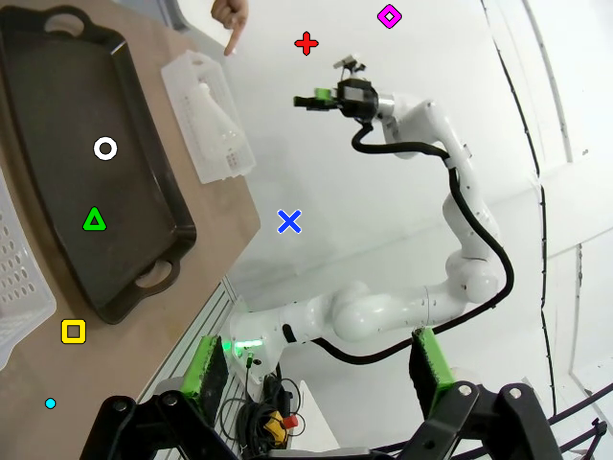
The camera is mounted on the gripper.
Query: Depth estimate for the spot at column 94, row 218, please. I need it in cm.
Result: 36.9
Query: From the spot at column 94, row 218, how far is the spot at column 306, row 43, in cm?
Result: 140.6
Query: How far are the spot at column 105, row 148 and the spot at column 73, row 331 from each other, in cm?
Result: 25.5
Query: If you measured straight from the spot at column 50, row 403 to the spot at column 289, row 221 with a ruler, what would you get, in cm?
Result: 158.1
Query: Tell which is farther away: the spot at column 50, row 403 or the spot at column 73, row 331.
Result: spot at column 73, row 331
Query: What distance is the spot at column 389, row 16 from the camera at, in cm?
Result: 136.9
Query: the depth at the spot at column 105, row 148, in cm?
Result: 41.9
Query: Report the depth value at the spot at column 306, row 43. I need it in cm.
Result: 144.9
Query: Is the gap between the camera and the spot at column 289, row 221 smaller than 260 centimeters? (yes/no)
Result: Yes
